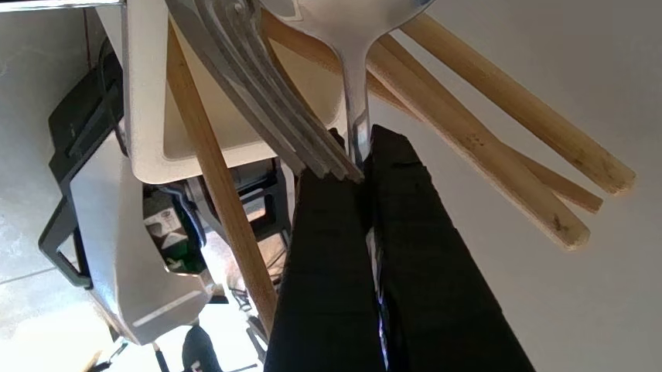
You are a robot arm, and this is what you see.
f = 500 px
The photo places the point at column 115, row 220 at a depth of 66.8 centimeters.
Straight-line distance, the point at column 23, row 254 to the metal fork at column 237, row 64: 106.6 centimeters.
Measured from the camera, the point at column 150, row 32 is 11.7 centimeters away.
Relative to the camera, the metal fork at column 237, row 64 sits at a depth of 10.9 centimeters.
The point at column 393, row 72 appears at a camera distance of 13.1 centimeters.
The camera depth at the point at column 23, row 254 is 97.7 centimeters.
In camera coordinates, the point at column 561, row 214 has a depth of 11.6 centimeters.
